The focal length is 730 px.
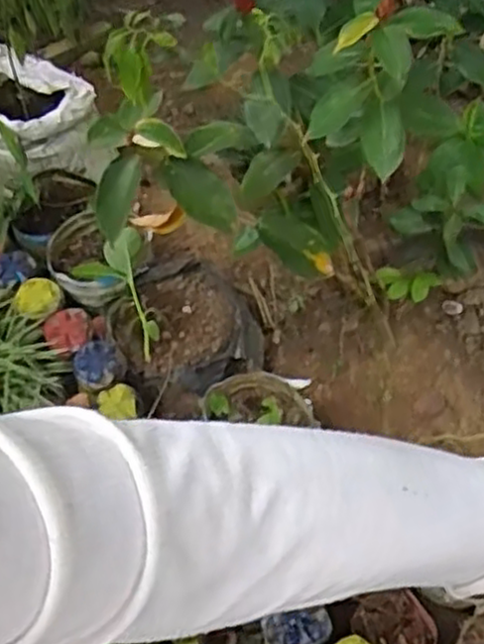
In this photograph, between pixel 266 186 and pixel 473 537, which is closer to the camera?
pixel 473 537

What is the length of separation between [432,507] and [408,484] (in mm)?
17

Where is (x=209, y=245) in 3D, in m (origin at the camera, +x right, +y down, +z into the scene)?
(-0.073, -0.174, 1.633)

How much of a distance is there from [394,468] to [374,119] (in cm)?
57.6

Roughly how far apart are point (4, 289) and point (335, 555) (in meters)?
1.246

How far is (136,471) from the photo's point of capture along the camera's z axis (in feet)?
0.782

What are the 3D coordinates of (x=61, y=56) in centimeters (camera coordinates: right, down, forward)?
(-49.6, -73.0, 195.6)

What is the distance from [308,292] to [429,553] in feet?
4.169

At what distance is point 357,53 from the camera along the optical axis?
0.742 meters

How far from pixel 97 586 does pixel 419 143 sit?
1.617 meters

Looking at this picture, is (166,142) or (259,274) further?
(259,274)

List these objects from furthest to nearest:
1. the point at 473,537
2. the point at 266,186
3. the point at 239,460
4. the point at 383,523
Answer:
the point at 266,186 → the point at 473,537 → the point at 383,523 → the point at 239,460

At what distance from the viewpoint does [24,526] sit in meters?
0.211

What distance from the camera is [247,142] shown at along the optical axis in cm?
98.3

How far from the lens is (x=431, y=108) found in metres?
0.773

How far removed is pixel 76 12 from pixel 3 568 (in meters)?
1.468

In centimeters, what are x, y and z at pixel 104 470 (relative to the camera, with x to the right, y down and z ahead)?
(-4.3, 4.6, 23.3)

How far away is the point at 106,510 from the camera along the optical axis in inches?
8.95

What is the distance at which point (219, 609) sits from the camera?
26.8 centimetres

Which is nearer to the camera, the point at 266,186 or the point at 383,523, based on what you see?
the point at 383,523

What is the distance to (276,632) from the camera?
1.081m

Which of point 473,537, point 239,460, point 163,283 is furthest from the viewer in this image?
point 163,283

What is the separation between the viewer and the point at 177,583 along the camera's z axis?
0.243 meters
